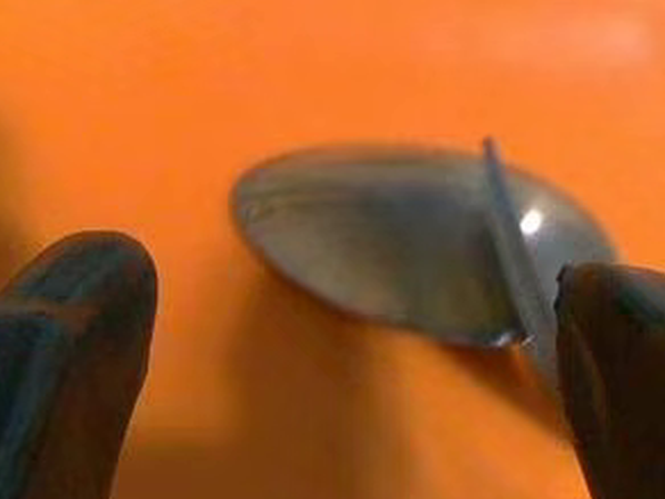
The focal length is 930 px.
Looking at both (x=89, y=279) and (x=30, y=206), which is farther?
(x=30, y=206)

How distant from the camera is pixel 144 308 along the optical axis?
0.328 feet

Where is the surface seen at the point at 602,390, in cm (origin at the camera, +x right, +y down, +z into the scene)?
(2.7, 1.4, 9.4)

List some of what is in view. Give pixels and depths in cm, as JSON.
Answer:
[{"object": "steel spoon", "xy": [411, 240], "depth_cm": 15.1}]

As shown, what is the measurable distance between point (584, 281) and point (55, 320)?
5.5 cm

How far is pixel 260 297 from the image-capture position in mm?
152

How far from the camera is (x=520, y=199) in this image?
6.07 inches

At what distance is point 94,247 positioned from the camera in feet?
0.32

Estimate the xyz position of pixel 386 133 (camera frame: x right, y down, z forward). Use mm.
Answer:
(10, -22, 177)

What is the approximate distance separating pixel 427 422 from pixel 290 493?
2.4cm

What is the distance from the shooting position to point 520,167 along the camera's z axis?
16.8 centimetres

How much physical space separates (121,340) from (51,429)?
2.4cm

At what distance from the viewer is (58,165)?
0.16 m

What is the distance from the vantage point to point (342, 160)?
166 millimetres

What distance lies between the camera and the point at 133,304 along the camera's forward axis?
3.75 inches

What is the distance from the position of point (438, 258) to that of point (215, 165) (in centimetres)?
4.7

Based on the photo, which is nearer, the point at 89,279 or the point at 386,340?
the point at 89,279
